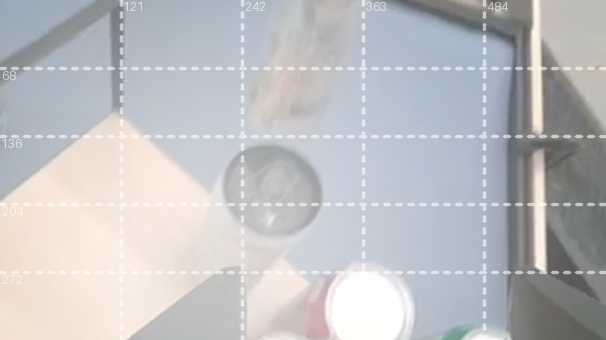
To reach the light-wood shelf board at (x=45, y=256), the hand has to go left.
